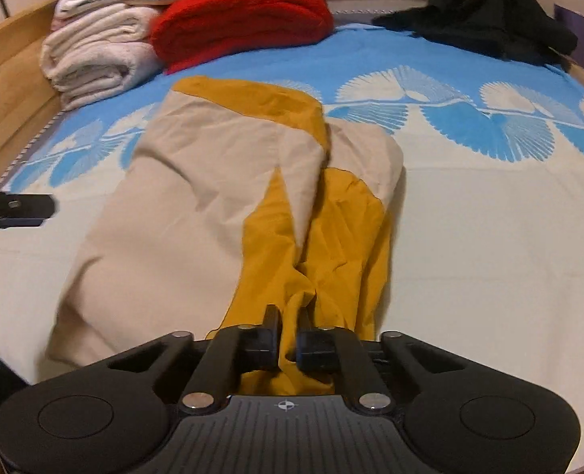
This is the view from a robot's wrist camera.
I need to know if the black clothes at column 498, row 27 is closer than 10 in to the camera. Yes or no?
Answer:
no
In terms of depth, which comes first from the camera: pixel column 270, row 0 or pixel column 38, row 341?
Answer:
pixel column 38, row 341
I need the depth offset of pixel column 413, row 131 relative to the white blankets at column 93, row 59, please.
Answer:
-13.9 in
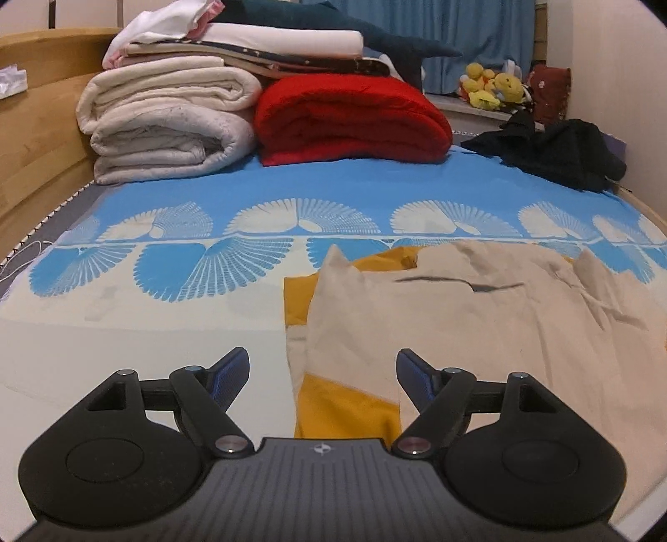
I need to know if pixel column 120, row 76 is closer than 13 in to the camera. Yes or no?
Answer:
no
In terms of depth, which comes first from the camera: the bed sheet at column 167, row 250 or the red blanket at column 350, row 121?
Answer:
the bed sheet
